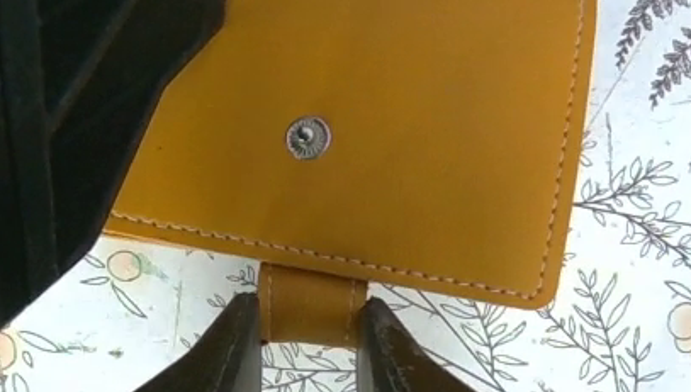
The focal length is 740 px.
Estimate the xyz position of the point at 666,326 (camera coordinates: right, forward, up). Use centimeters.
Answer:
(8.0, 18.6, -3.3)

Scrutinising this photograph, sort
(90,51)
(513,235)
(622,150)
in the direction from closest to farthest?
(90,51)
(513,235)
(622,150)

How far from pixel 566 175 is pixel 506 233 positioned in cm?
1.6

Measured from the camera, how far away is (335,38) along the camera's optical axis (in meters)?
0.14

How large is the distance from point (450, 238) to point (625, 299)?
0.228 feet

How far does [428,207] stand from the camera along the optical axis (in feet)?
0.46

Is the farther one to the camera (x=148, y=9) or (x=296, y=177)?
(x=296, y=177)

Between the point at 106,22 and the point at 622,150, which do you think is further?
the point at 622,150

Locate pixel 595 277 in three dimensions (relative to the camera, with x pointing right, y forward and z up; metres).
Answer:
(0.061, 0.183, -0.020)

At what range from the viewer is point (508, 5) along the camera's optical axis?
14.6 centimetres

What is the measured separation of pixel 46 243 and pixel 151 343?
10.4 centimetres

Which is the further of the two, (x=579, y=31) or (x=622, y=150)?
(x=622, y=150)

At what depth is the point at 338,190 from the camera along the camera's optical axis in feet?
0.46

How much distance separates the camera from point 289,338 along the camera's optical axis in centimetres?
14.5

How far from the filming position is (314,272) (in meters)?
0.14

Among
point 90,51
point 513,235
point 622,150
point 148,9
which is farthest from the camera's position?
point 622,150

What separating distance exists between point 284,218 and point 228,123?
21 mm

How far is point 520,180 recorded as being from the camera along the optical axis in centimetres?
14.1

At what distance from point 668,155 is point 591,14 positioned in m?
0.05

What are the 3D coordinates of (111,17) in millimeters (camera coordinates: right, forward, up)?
(-32, 99, 24)

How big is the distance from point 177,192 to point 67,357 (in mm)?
71

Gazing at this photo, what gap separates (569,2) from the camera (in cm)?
14.7

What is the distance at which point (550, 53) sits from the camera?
0.14m
